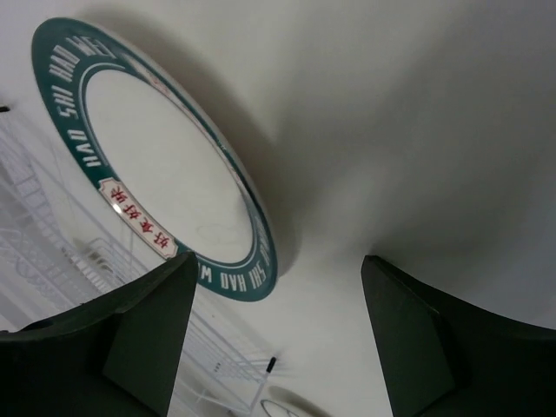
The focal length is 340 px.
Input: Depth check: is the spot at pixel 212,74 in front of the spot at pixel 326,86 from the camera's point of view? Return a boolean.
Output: false
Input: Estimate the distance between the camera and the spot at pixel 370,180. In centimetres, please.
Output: approx. 11.9 cm
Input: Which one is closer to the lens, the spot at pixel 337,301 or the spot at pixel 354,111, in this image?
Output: the spot at pixel 354,111
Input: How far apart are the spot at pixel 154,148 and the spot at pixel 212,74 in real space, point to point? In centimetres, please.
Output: approx. 7.8 cm
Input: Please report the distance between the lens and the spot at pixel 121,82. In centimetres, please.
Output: approx. 16.9 cm
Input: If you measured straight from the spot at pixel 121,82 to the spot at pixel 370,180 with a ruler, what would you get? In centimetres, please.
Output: approx. 13.3 cm
